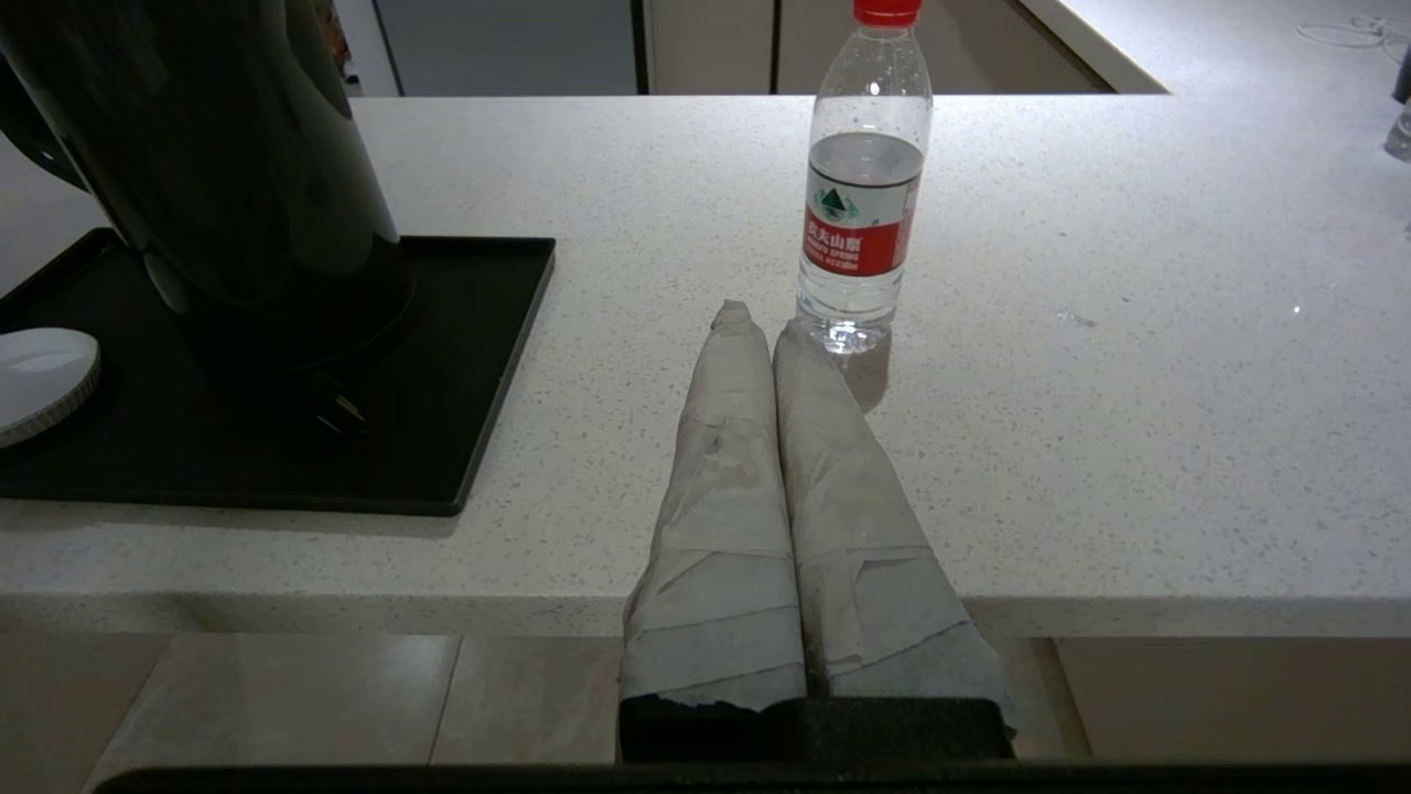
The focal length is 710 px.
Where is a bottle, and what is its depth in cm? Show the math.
Location: (869, 136)
Endpoints: (809, 168), (918, 180)
Span in pixels = sqrt((918 - 809)^2 + (180 - 168)^2) = 110 px
Physical span: about 5.8 cm
Distance = focal length * physical span / span in pixels = 710 * 5.8 / 110 = 37.4 cm
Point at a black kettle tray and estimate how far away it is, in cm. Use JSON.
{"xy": [163, 442], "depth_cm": 39.5}
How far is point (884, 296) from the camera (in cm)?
42.5
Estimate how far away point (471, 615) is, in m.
0.34
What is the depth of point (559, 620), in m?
0.34
